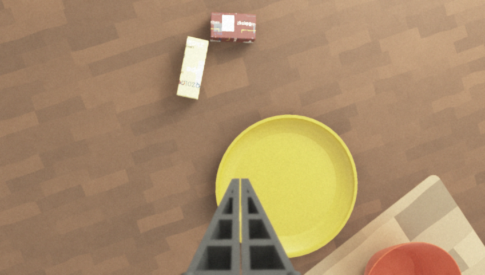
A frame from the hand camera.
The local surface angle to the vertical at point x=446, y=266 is 27°.
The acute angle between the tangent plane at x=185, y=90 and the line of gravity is 90°.
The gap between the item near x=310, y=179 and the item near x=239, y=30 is 10.5 centimeters.
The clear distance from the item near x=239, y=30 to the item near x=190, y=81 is 0.6 centimeters.
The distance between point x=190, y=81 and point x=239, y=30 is 9.3 centimeters.
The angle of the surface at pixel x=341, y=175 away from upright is 64°.
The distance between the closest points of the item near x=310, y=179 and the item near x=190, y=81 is 7.3 centimeters.
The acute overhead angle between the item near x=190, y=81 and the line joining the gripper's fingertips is 78°.
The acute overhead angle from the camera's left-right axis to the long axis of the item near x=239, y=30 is 1°.
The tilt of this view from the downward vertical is 8°.
